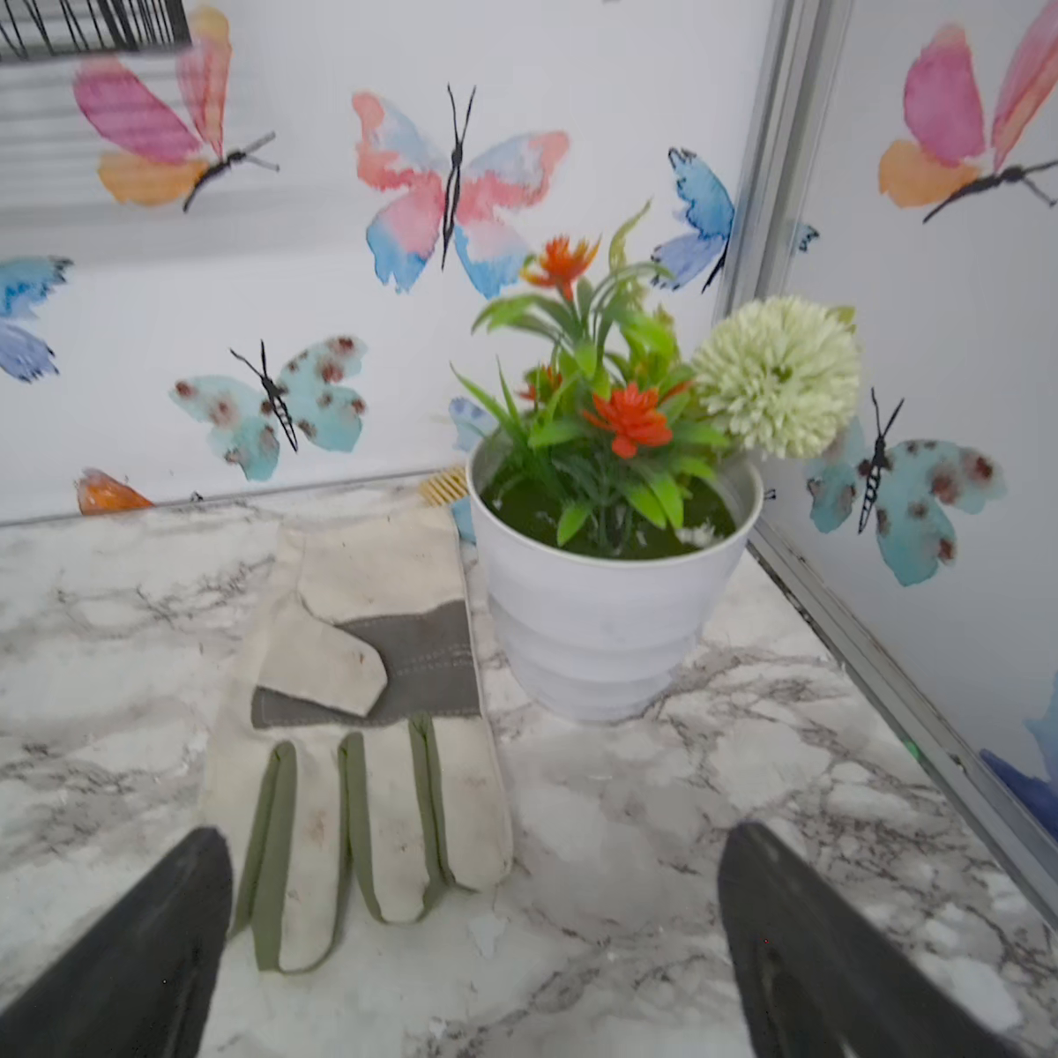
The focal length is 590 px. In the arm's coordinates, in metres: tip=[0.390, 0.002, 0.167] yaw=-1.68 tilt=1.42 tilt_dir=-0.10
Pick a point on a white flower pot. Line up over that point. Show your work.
White flower pot: pixel (610, 624)
Where the gripper would land: below the image
Offset right in the image ≈ 0.059 m
Offset up in the image ≈ 0.134 m
Image right, in the arm's axes = (cos(yaw), sin(yaw)) = (cos(-1.68), sin(-1.68)) = (-0.109, -0.994)
Image up, in the arm's axes = (-sin(yaw), cos(yaw)) = (0.994, -0.109)
Move = offset right × image right + offset up × image up = 0.059 × (-0.109, -0.994) + 0.134 × (0.994, -0.109) = (0.127, -0.073) m
Target = tip + move = (0.390, 0.002) + (0.127, -0.073) = (0.517, -0.071) m
Distance to move = √(0.127² + (-0.073)²) = 0.146 m
Lined up before moving (within 0.02 m)? 0.146 ≥ 0.02, so no
